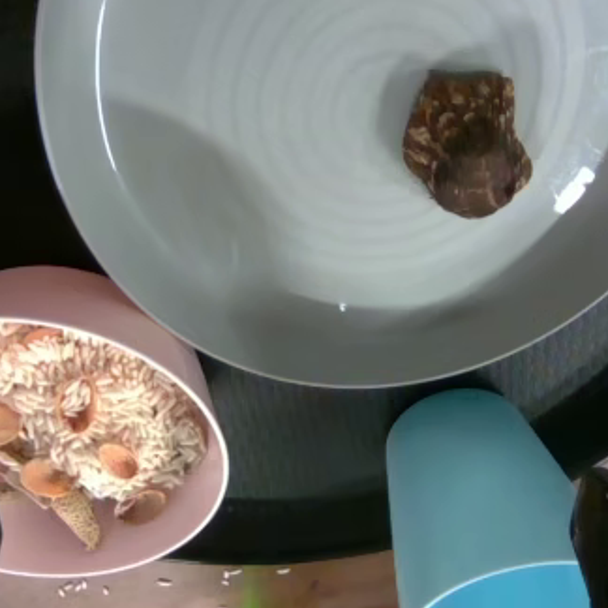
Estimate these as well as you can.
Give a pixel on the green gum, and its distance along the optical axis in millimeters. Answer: not found
